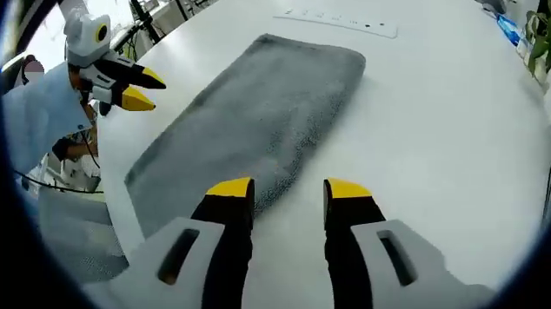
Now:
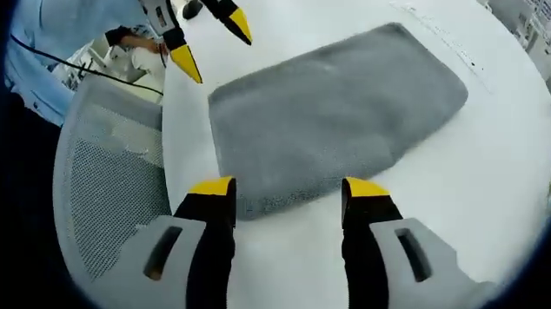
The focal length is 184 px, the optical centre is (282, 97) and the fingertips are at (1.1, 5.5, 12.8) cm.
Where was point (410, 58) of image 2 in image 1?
[290, 58]
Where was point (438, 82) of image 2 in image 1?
[326, 63]
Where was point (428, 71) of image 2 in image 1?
[313, 59]
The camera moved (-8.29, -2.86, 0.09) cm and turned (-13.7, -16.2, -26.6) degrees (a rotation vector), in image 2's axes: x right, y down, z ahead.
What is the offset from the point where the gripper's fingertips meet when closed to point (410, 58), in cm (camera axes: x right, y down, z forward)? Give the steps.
Match in image 1: (290, 58)
Lens distortion: too large to triangulate
Estimated depth ≈ 23.1 cm
Right of the camera ≈ 20.0 cm
Down from the camera ≈ -6.1 cm
From the fingertips = (right, down, depth) − fingertips = (20.0, -6.1, 23.1) − (1.1, 5.5, 12.8) = (18.9, -11.6, 10.3) cm
Between the fingers? no
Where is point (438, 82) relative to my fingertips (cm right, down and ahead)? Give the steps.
Match in image 1: (326, 63)
Lens distortion: too large to triangulate
Estimated depth ≈ 19.5 cm
Right of the camera ≈ 22.7 cm
Down from the camera ≈ -2.3 cm
From the fingertips = (right, down, depth) − fingertips = (22.7, -2.3, 19.5) − (1.1, 5.5, 12.8) = (21.6, -7.8, 6.7) cm
Between the fingers? no
